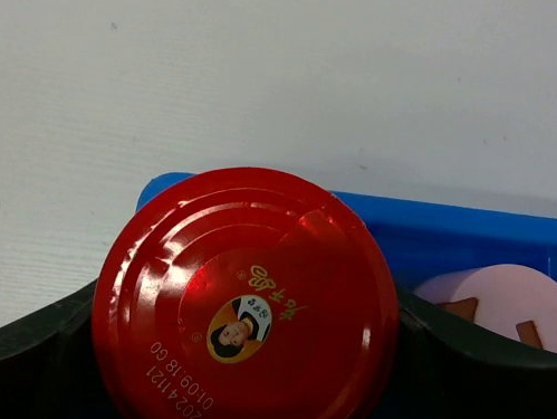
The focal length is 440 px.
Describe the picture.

A red jar lid with a portrait logo sits between dark gripper fingers, above a blue container holding a pale pink object, with a plain whitish surface behind.

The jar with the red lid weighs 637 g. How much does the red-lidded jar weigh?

637 g

How far from the blue tray at [471, 235] is the point at [507, 302]?

Approx. 4.2 cm.

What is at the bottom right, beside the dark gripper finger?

It is a pale pink rounded object with brown patches.

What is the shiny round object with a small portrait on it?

A red jar lid.

